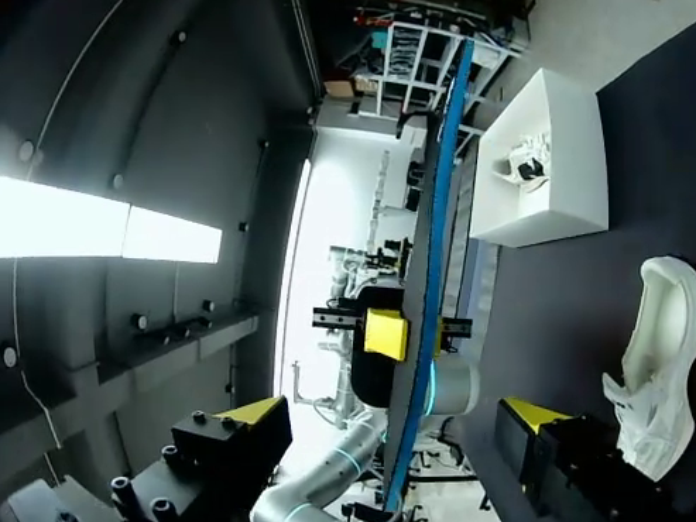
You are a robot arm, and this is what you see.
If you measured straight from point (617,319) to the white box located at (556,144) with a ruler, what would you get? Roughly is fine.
30 centimetres
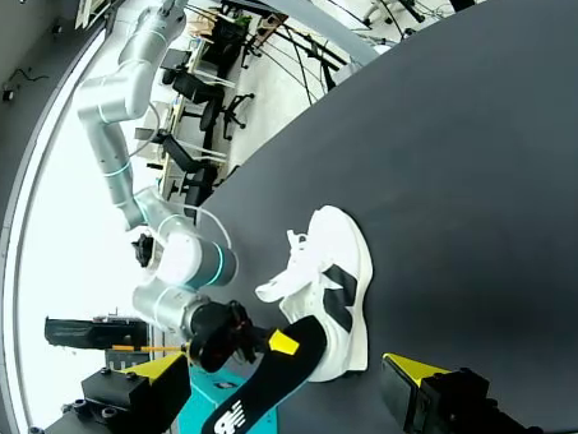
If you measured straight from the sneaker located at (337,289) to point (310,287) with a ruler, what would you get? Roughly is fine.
4 centimetres
